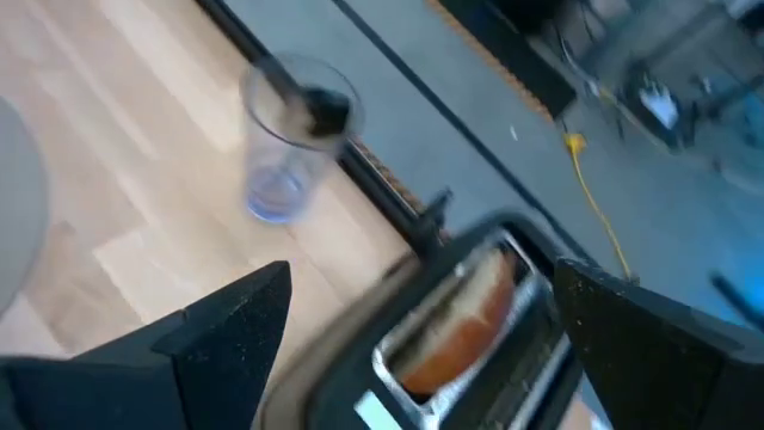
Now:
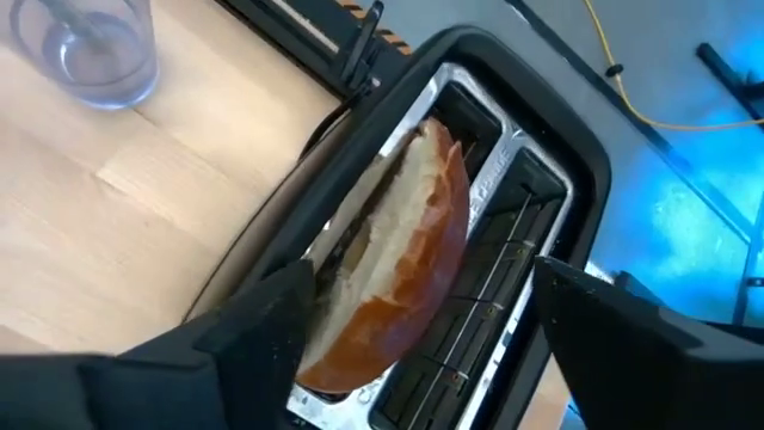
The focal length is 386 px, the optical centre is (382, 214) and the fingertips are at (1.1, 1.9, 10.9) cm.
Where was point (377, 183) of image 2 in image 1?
[452, 287]
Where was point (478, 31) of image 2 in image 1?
[521, 213]
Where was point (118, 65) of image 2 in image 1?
[284, 197]
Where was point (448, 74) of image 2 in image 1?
[500, 233]
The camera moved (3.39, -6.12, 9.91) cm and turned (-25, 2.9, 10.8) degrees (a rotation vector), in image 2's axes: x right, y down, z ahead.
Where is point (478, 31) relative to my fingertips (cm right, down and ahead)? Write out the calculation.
In image 1: (521, 213)
Lens distortion: small, but there's too little parallax to triangulate reliably
Estimated depth ≈ 16.3 cm
Right of the camera = (x - centre x) × depth / focal length = (478 - 382) × 16.3 / 386 = 4.1 cm
Down from the camera = (y - centre y) × depth / focal length = (31 - 214) × 16.3 / 386 = -7.7 cm
From the fingertips = (right, down, depth) - fingertips = (4.1, -7.7, 16.3) - (1.1, 1.9, 10.9) = (3.0, -9.6, 5.4) cm
Is that point where the fingertips would close? no
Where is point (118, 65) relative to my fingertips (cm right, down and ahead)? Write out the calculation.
In image 1: (284, 197)
Lens distortion: small
Without the rotation = (284, 197) rotated by (25, -2.9, -10.8) degrees = (231, 37)
Shift in x = 231 - 118 = 113 px
Pixels from centre = 231 - 382 = -151 px
Depth = (focal length × move right - pixels from centre × move ahead) / shift = (386 × 3.39 - (-151) × 9.91) / 113 = (1308.54 - (-1496.41)) / 113 = 2804.95 / 113 = 24.8 cm
Right of the camera ≈ -17.1 cm
Down from the camera ≈ -9.8 cm
From the fingertips = (right, down, depth) - fingertips = (-17.1, -9.8, 24.8) - (1.1, 1.9, 10.9) = (-18.2, -11.7, 13.9) cm
Is that point where the fingertips would close? no
